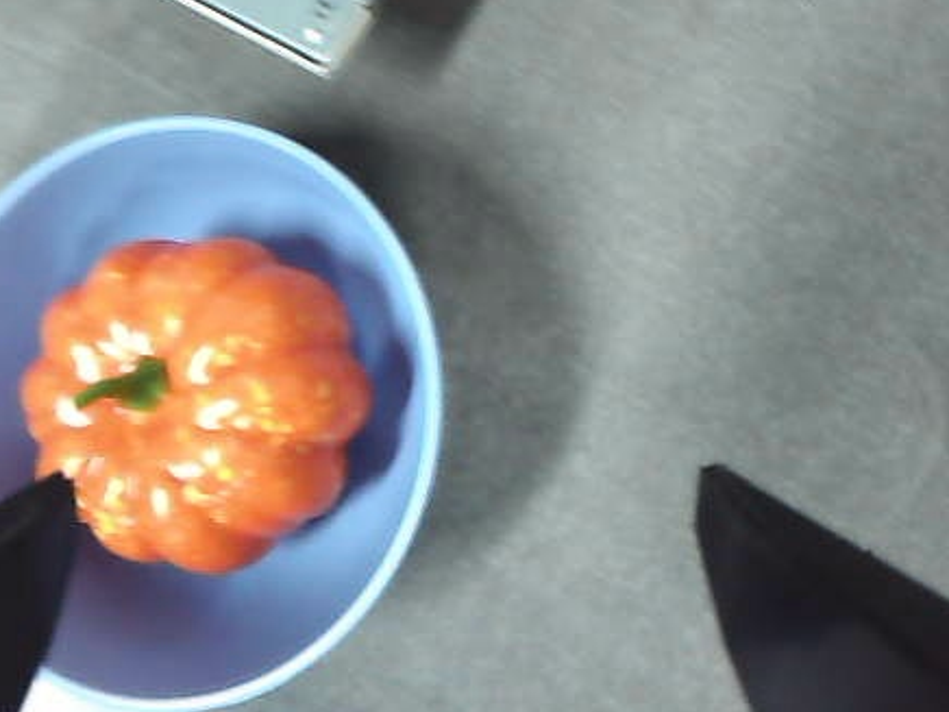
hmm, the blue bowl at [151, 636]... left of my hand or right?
Left
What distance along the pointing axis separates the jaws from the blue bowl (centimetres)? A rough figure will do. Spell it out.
Nine centimetres
